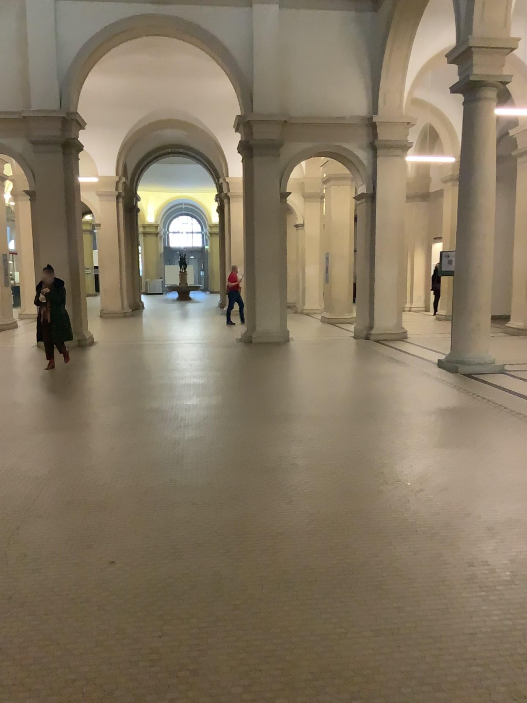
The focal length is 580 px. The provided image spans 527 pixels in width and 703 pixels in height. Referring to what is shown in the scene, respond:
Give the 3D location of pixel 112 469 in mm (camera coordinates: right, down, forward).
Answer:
(-1160, 973, 4512)

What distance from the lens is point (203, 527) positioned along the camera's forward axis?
3.52m

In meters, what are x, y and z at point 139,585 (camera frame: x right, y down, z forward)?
(-0.61, 1.19, 2.89)

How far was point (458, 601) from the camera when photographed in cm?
274

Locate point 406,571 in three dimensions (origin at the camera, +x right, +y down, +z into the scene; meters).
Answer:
(0.74, 1.17, 3.01)

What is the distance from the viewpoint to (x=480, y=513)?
146 inches

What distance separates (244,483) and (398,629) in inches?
73.4

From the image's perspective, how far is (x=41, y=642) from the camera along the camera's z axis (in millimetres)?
2465

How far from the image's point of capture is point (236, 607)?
2.70m

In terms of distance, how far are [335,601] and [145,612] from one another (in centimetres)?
88

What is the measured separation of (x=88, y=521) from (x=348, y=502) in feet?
5.51

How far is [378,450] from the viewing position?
490cm

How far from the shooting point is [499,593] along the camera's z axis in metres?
2.82

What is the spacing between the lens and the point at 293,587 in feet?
9.39

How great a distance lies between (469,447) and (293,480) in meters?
1.65

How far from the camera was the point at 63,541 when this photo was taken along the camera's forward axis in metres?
3.36
